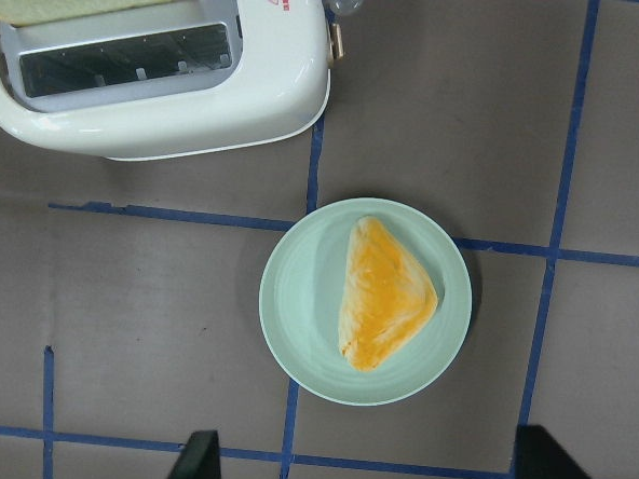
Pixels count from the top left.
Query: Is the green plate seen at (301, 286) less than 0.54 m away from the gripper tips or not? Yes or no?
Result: Yes
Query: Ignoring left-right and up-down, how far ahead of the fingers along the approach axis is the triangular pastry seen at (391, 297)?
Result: Estimated 0.282 m.
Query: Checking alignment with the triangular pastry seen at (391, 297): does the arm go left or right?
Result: I'm going with right.
